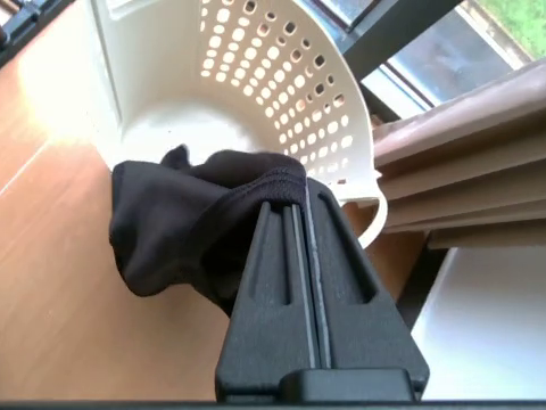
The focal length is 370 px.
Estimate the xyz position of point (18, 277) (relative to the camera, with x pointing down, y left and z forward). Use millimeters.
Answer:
(175, 616, 876)

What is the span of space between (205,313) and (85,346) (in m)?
0.31

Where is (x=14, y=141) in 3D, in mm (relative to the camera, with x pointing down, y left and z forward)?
(-160, 657, 919)

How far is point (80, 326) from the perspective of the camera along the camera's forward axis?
0.91 meters

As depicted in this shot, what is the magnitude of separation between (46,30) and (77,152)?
14.25 inches

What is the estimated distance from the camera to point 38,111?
0.95 meters

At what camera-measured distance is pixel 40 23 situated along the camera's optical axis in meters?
0.98

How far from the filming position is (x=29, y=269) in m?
0.89

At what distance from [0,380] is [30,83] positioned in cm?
73.9

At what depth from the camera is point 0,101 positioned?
0.92 m

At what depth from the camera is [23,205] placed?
90.3cm

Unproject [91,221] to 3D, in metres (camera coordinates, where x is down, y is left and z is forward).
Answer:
(0.044, 0.477, 0.959)

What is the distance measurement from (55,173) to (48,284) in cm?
28.1

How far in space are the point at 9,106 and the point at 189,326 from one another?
744 millimetres

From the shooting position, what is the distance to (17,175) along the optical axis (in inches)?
35.74

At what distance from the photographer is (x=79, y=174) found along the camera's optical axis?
963mm

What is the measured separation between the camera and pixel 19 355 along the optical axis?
0.85 m

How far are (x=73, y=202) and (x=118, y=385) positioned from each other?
1.589 feet
